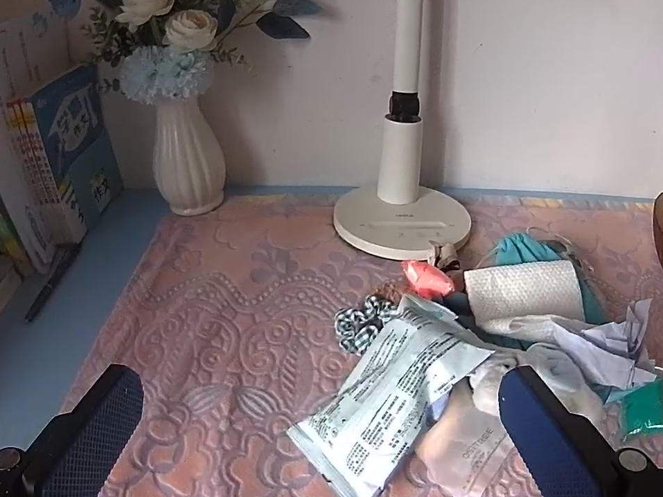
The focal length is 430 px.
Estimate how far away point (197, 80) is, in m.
0.408
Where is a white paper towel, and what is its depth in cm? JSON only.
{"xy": [539, 287], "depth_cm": 29.7}
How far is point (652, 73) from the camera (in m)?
0.420
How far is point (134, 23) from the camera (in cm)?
35.9
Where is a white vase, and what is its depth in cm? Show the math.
Pixel: (189, 163)
Edges: (153, 161), (223, 152)
Span in the image = sqrt((223 - 153)^2 + (161 - 152)^2) = 71 px
Real span: about 8.7 cm
Distance = focal length * real span / span in the image = 430 * 8.7 / 71 = 52.7 cm
